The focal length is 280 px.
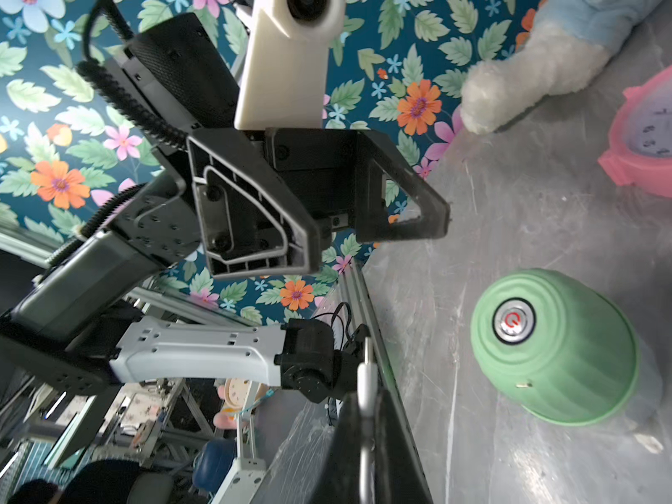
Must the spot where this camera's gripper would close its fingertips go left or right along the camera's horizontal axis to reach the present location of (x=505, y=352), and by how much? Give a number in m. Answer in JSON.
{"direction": "right", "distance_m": 0.097}

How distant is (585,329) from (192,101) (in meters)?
0.265

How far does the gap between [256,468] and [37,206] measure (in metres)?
0.659

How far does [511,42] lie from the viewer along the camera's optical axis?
515 millimetres

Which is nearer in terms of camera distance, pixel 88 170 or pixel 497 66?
pixel 497 66

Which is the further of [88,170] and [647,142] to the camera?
[88,170]

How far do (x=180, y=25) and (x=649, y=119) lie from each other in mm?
358

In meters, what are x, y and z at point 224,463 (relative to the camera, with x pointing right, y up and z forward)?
(-0.230, -0.416, 0.627)

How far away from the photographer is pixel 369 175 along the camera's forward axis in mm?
158

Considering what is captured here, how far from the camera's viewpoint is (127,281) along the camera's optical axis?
269 millimetres

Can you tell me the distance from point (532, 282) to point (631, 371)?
6.5 cm

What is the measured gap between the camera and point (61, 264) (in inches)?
10.76

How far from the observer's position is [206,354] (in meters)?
0.373

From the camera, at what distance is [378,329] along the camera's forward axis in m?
0.489

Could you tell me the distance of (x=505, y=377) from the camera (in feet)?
0.545

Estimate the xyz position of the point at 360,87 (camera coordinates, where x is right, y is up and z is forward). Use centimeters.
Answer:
(5.1, 30.5, 55.3)

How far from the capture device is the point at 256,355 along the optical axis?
0.381 meters

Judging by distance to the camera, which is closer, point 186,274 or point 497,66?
point 497,66

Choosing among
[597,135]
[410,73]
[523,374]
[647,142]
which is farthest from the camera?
[410,73]

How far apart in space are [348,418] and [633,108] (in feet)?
1.091

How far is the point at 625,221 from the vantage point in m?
0.228

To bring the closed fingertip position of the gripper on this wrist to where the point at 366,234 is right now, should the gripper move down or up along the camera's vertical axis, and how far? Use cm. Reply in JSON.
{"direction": "up", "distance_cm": 5.9}

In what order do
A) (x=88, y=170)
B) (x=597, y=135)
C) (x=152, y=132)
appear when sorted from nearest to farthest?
(x=152, y=132), (x=597, y=135), (x=88, y=170)

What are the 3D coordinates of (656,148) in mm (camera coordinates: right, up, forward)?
(253, 76, 199)

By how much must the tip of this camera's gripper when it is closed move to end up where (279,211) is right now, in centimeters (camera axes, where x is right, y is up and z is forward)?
(-3.1, 6.3, 1.8)

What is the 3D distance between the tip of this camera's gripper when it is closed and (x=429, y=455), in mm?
280

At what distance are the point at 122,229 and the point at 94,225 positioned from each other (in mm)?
49
